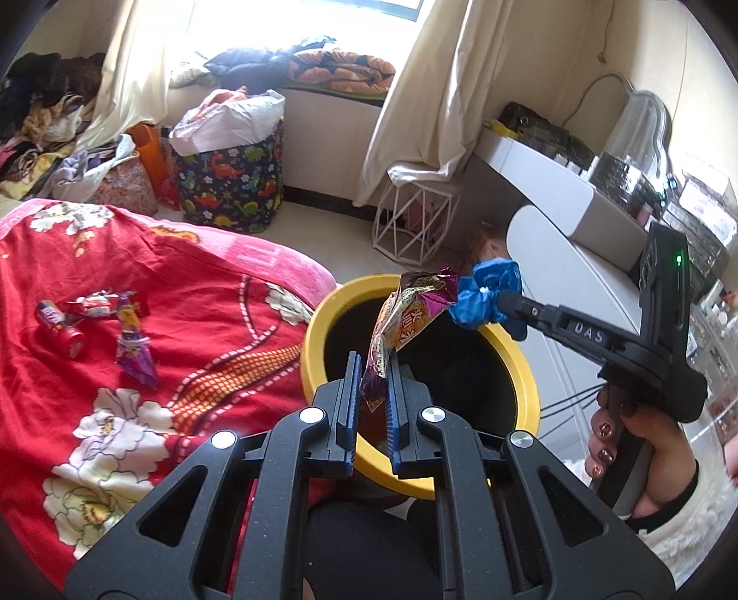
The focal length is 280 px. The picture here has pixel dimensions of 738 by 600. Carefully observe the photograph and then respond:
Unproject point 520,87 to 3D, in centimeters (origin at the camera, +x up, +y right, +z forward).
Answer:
(104.7, 77.0, 100.3)

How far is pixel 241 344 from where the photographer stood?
0.836ft

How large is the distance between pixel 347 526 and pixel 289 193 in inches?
61.17

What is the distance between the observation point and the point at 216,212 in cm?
108.7

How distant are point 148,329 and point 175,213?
1324 millimetres

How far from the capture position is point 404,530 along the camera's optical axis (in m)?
0.175

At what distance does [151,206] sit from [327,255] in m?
0.998

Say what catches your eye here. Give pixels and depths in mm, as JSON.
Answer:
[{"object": "yellow bin", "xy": [418, 484], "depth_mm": 171}, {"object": "snack wrapper", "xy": [406, 322], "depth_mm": 123}, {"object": "bed", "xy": [139, 360], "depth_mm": 178}, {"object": "yellow-rimmed bin", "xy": [526, 383], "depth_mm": 292}]

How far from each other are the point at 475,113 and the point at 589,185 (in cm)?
77.1

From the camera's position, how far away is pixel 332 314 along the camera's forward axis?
287 millimetres

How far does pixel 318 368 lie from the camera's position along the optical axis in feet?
0.760

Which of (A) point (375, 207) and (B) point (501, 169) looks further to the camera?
(A) point (375, 207)

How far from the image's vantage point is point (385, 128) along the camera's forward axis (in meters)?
1.096

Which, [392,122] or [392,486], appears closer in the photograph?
[392,486]

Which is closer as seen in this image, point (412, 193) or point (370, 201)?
point (412, 193)

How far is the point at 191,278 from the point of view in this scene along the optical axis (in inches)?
11.23

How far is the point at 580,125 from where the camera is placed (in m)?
0.912

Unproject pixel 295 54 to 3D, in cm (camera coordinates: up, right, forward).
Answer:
(121.1, -37.0, 102.0)
